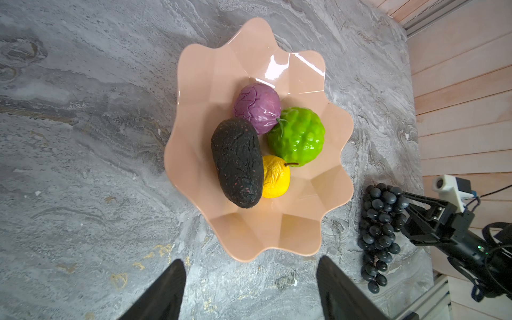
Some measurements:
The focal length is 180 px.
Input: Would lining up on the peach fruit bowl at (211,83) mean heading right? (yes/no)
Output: no
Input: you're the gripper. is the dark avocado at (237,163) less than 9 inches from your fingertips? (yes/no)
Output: yes
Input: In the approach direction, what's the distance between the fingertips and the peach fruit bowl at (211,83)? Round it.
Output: 16 centimetres
